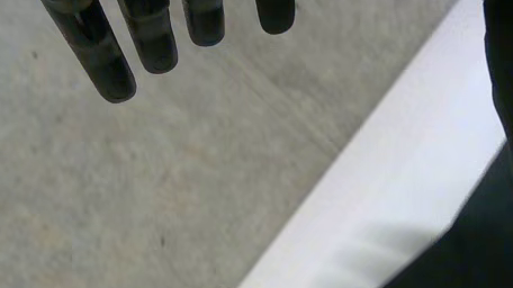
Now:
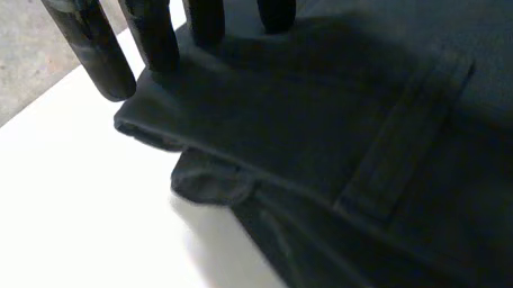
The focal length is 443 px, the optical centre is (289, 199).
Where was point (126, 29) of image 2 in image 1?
[327, 136]
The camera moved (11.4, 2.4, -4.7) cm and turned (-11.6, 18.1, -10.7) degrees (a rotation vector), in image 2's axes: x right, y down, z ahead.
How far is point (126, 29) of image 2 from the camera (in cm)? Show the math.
Match in image 1: (327, 136)
Lens distortion: small
Without the rotation = (327, 136) rotated by (11.6, -18.1, 10.7) degrees = (205, 33)
Parallax in x = 205 − 126 = 79 px
Pixels from centre = 205 − 289 = -84 px
Depth = (focal length × move right − pixels from centre × move ahead) / parallax = (443 × 11.4 − (-84) × (-4.7)) / 79 = (5050.2 − 394.8) / 79 = 4655.4 / 79 = 58.9 cm
